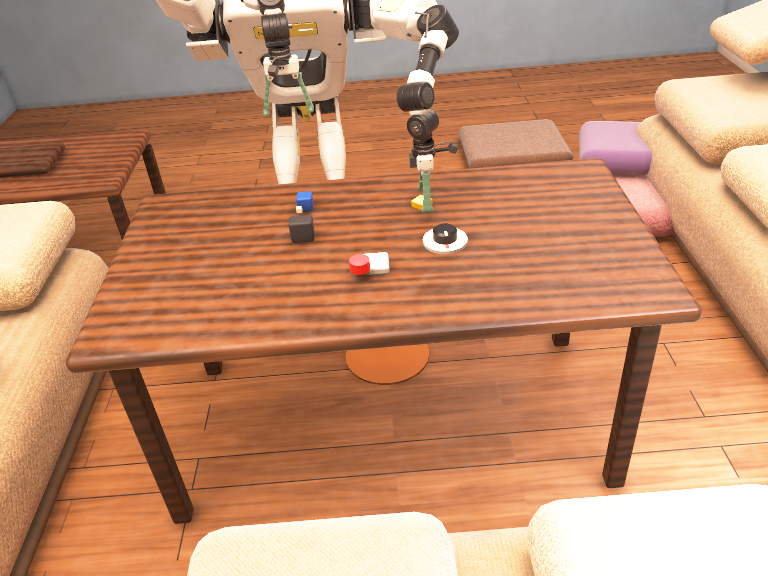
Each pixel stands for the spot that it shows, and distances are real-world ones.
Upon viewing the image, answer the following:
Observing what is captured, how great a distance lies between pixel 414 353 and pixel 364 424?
0.40 m

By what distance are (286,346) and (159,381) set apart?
4.124 feet

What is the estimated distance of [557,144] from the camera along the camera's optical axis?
156.33 inches

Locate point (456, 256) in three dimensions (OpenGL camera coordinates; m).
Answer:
(0.206, 0.089, -1.939)

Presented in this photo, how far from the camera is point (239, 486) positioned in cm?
230.9

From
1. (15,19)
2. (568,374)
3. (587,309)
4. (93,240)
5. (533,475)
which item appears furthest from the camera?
(15,19)

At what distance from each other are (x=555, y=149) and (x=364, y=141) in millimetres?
1210

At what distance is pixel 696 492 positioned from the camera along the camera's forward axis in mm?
1542

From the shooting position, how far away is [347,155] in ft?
13.92

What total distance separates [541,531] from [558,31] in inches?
175.00

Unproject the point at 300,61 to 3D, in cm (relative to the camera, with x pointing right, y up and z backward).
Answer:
(-32.6, 88.5, -267.2)

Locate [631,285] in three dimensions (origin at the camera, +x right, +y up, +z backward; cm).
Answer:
(64.4, 0.7, -178.1)

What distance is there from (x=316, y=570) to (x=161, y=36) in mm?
4538

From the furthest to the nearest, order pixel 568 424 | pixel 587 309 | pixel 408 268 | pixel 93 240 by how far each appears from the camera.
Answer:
pixel 93 240 > pixel 568 424 > pixel 408 268 > pixel 587 309

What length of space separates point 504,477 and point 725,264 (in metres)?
1.29

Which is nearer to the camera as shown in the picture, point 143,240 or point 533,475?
point 143,240

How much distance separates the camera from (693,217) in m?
2.98

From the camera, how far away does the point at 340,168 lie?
2752 millimetres

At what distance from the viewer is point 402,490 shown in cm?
225.2

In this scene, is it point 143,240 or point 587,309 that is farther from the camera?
point 143,240

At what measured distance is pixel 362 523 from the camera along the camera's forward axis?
153.3cm

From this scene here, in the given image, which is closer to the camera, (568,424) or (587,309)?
(587,309)

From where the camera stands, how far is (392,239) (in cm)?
203.1
